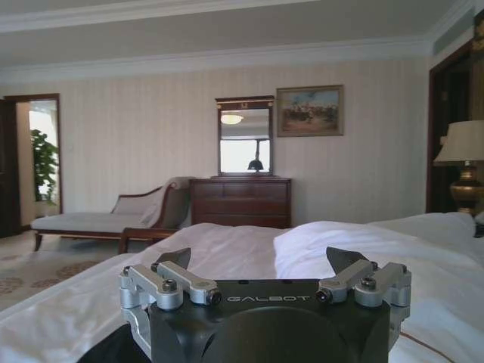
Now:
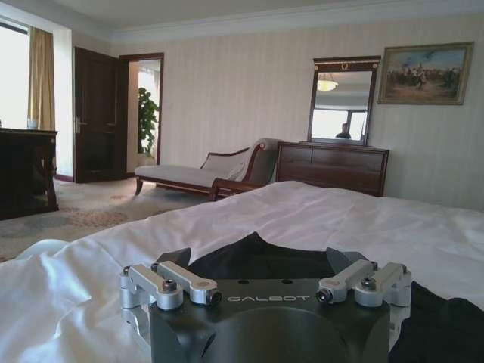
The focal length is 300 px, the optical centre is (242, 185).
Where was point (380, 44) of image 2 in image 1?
[272, 86]
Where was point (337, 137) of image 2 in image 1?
[245, 169]
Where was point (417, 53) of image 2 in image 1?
[303, 93]
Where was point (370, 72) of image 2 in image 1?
[267, 110]
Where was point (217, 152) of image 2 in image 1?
[128, 194]
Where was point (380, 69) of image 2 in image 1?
[275, 107]
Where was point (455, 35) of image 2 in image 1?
[329, 79]
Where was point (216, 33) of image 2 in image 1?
[117, 74]
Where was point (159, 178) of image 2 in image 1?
[63, 229]
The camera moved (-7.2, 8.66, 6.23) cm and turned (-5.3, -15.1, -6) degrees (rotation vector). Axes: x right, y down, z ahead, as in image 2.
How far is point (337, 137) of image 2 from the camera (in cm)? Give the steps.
In image 1: (245, 169)
Lens distortion: small
Without the rotation = (245, 169) rotated by (5.3, 15.1, 6) degrees = (330, 144)
Disparity in x = 330 - 337 = -7 px, too small to triangulate
Estimated depth ≈ 339.4 cm
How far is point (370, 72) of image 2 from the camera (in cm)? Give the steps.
In image 1: (267, 110)
Lens distortion: small
Without the rotation = (267, 110) rotated by (5.3, 15.1, 6) degrees = (363, 81)
Disparity in y = 81 - 72 = 9 px, too small to triangulate
Estimated depth ≈ 317.2 cm
